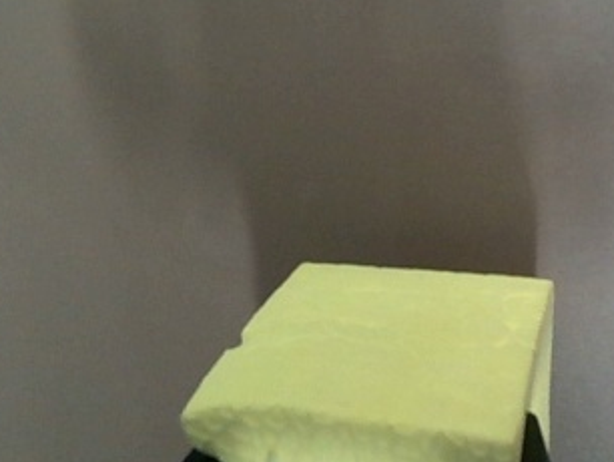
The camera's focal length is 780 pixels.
Question: Does the yellow block seen at (380, 424) or point (245, 123) sit farther from the camera?
Answer: point (245, 123)

Question: So how far is the yellow block seen at (380, 424) from point (370, 47)? (Unit: centimeters) Leave out the unit.
Answer: 9.6

Question: Camera-wise, point (95, 179) or point (370, 47), which is closer?
Answer: point (370, 47)

Question: Assess if point (364, 51) is at a larger distance from the camera than point (310, 326).
Answer: yes

Question: Guess how far point (149, 63) is from the lens. (Unit: centimeters) Leave out the unit.
Answer: 21.0

Question: Checking: how far is point (544, 352) from my camera right now? (Unit: centimeters) Leave out the unit.
Answer: 16.7

Question: What's the length of the vector from point (544, 352) to point (310, 326)? (Unit: centimeters) Leave out the unit.
Answer: 5.2

